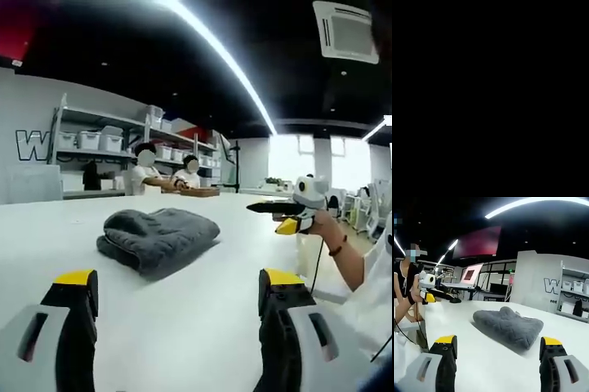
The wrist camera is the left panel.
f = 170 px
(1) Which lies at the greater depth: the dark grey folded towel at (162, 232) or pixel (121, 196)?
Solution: Pixel (121, 196).
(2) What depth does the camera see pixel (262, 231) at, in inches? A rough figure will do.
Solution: 21 inches.
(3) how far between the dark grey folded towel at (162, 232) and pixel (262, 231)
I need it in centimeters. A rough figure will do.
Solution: 36 centimeters.
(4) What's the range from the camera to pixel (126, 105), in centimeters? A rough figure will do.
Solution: 294 centimeters.
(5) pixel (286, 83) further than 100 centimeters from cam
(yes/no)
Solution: Yes.
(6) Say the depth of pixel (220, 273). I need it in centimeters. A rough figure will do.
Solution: 27 centimeters.
